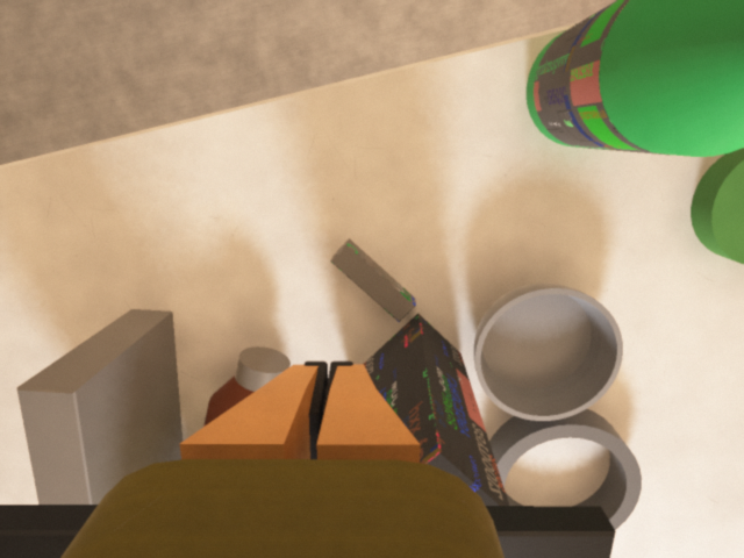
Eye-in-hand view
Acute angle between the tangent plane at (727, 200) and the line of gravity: 90 deg
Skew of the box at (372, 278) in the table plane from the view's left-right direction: 43 deg
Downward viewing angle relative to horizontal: 73 deg
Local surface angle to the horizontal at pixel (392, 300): 0 deg
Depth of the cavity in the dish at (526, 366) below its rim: 2.4cm
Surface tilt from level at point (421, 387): 90 deg
